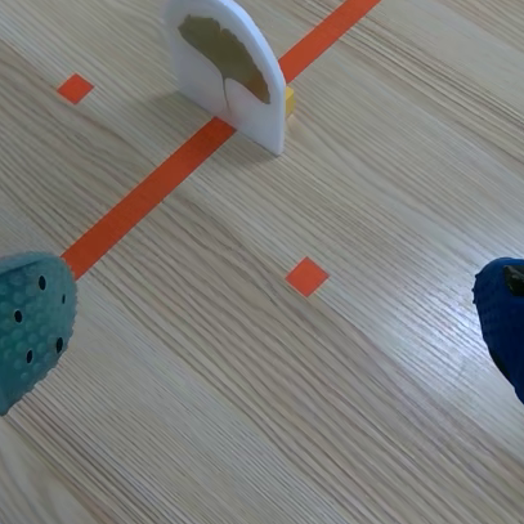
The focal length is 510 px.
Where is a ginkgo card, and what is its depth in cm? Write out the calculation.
Location: (224, 59)
Edges: (163, 13), (285, 104)
Apparent span = √((285 - 163)² + (104 - 13)²) = 152 px
Real span ≈ 8.7 cm
Depth = focal length × real span / apparent span = 510 × 8.7 / 152 = 29.2 cm
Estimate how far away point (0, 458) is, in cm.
27.2
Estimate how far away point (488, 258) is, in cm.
32.1
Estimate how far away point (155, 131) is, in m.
0.349
